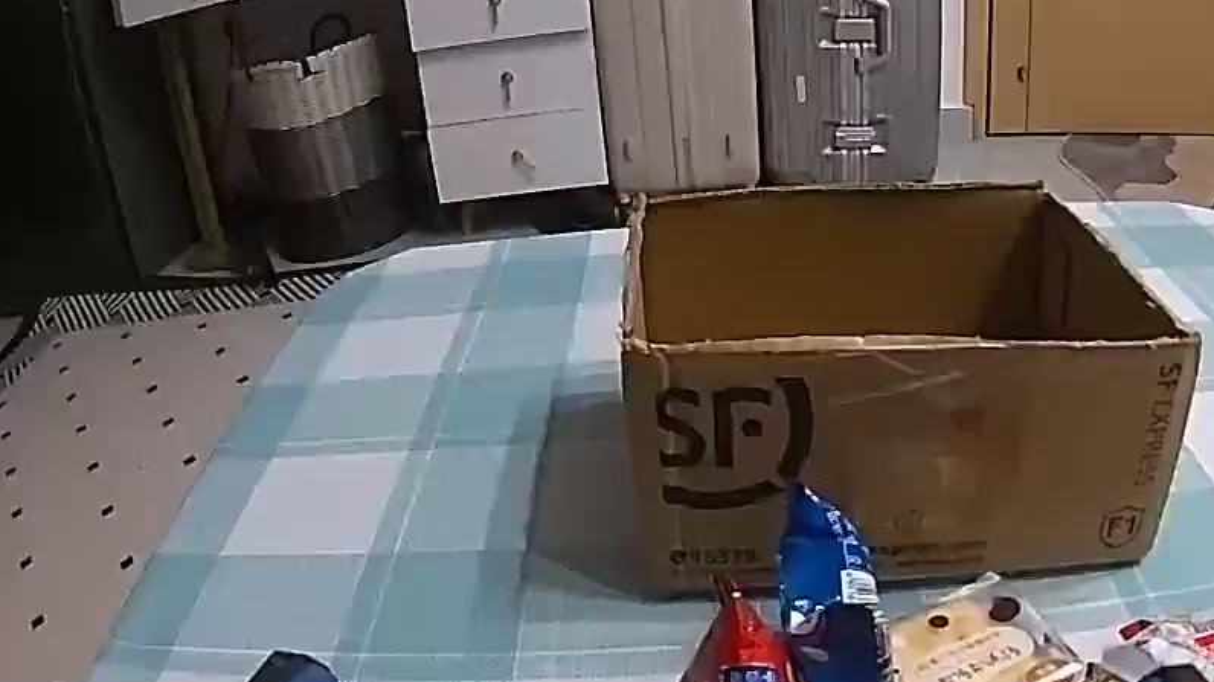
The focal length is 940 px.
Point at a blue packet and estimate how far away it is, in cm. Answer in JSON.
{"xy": [827, 568], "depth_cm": 27.4}
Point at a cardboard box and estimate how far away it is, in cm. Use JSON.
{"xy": [953, 362], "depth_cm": 29.5}
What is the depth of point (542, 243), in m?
0.658
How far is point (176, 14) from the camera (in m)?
1.468
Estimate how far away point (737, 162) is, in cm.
178.3
